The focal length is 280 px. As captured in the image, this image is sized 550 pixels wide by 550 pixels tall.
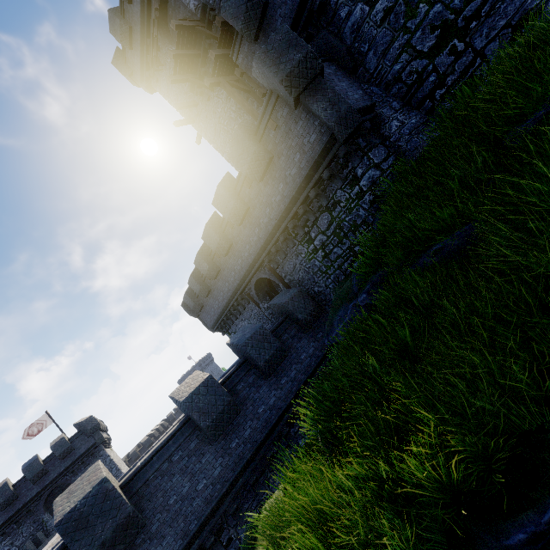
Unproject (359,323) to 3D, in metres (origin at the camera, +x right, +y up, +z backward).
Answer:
(1.88, -1.08, -6.11)

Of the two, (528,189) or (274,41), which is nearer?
(528,189)

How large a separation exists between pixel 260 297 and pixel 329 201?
29.3ft

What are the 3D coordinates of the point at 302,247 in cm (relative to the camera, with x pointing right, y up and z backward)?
(133, 133, -1311)

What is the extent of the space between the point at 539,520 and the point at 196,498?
30.0 ft

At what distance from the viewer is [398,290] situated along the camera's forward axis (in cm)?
598

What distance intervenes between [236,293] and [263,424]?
9471mm

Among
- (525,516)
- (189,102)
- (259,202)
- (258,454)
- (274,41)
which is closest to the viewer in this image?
(525,516)

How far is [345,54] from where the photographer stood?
32.9 feet

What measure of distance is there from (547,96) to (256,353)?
34.4 ft

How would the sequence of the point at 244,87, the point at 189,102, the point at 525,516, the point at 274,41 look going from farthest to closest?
1. the point at 189,102
2. the point at 244,87
3. the point at 274,41
4. the point at 525,516

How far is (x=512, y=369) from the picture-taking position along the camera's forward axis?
341 cm

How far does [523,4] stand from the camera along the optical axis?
7.38 m

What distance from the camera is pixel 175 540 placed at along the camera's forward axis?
809cm

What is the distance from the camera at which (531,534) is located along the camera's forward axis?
8.98 ft

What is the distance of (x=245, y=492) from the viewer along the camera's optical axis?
31.8ft

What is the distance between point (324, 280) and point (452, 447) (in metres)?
10.0

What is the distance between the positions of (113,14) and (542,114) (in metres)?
24.5

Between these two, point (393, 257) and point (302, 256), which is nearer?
point (393, 257)

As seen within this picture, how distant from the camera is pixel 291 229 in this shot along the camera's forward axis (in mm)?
12977

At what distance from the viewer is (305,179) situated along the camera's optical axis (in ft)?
34.5

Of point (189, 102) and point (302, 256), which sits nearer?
point (302, 256)

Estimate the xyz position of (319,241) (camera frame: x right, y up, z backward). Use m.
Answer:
(1.98, 1.52, -12.30)
